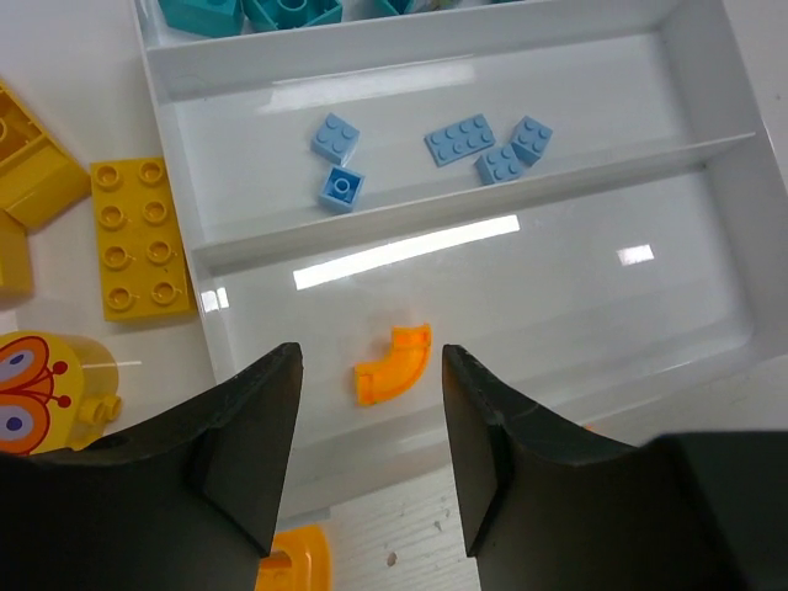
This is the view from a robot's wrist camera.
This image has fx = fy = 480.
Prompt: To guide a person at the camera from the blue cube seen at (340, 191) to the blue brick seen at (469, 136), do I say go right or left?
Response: right

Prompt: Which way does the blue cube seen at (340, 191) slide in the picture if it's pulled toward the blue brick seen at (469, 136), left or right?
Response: right

